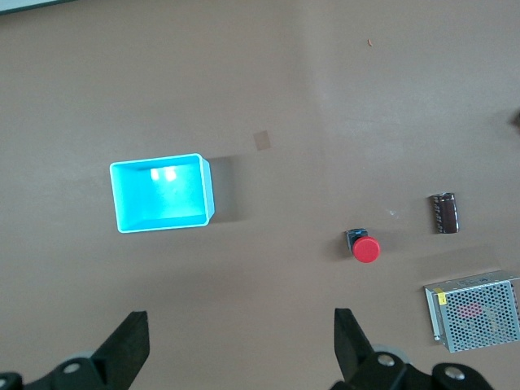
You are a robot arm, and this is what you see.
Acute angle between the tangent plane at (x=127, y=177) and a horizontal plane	83 deg
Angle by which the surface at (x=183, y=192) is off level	0 deg
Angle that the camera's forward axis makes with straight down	6 deg
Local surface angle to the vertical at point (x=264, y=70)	90 deg
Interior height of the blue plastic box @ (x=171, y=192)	6.8 cm
